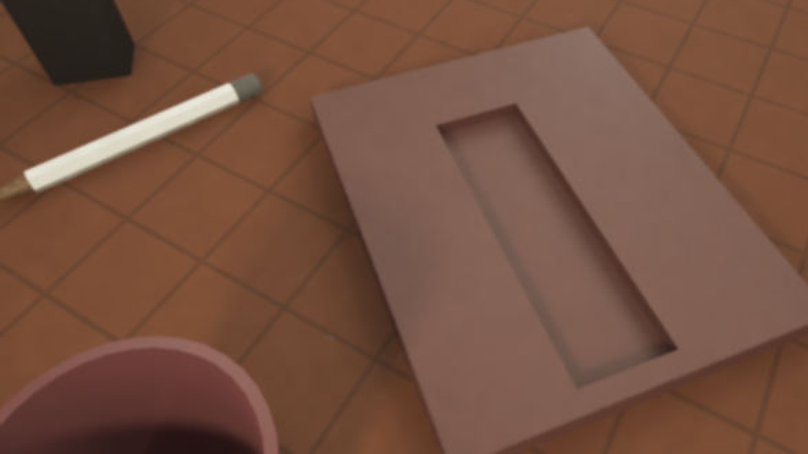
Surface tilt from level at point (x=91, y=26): 90°
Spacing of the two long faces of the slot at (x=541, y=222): 1.6 in
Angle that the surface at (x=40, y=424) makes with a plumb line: 8°
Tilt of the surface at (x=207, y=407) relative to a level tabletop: 82°
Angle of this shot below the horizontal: 54°
